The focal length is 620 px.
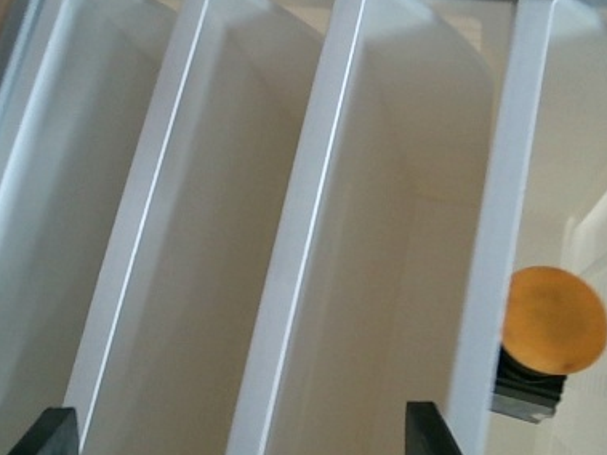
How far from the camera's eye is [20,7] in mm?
266

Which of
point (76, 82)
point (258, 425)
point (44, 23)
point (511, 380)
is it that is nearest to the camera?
point (258, 425)

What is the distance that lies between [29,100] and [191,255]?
0.097m

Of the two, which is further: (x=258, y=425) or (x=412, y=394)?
(x=412, y=394)

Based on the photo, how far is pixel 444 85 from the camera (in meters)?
0.297

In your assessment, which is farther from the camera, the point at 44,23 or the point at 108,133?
the point at 108,133

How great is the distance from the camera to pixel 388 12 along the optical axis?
24.4cm

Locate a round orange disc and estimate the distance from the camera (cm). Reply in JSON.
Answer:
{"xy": [553, 319], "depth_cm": 21.9}

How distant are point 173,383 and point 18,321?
0.078 metres

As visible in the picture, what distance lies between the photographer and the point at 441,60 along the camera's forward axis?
273 mm

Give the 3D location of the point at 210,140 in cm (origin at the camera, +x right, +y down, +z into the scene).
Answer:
(-4.1, -3.9, 27.1)

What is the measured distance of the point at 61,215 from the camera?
11.71 inches

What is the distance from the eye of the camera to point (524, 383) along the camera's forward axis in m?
0.235

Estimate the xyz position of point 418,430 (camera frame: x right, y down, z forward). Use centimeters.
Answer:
(2.5, 4.4, 14.0)

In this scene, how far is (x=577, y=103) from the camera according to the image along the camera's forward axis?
0.280 metres

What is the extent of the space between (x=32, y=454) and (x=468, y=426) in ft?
0.411

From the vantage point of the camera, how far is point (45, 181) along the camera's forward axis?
0.923 ft

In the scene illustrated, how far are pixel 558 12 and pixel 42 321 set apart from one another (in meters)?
0.261
